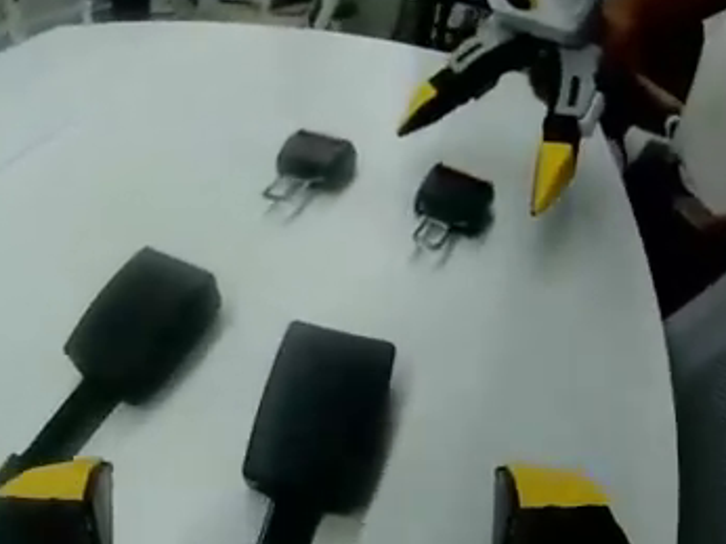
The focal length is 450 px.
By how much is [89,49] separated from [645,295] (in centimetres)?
81.8

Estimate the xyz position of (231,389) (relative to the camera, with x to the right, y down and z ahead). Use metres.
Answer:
(-0.060, 0.056, 0.198)

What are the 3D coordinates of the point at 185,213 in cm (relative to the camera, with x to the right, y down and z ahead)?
(-12.1, -4.0, 28.6)

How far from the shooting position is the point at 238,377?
20.3cm

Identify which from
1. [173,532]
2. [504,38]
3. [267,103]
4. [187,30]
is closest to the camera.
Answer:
[173,532]

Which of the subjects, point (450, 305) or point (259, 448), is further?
point (450, 305)

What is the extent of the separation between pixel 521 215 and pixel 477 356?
0.152 metres

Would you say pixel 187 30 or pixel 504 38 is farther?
pixel 187 30

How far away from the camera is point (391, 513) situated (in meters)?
0.167

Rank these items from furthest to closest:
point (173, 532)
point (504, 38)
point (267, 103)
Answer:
point (267, 103), point (504, 38), point (173, 532)

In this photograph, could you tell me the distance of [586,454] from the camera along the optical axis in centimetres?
19.5

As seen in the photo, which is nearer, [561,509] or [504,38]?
[561,509]

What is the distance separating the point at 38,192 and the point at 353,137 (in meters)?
0.279

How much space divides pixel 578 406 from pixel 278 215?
0.223 metres

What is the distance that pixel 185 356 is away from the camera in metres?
0.206

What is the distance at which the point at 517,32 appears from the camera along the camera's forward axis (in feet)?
0.959

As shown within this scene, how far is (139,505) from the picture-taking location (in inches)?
5.85

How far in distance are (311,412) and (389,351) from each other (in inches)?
1.79

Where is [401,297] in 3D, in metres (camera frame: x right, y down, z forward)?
(0.023, 0.015, 0.258)

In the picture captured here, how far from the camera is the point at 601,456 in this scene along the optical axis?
195 mm

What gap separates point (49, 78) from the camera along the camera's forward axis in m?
0.466

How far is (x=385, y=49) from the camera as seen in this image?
642 millimetres

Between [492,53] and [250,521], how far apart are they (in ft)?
1.100
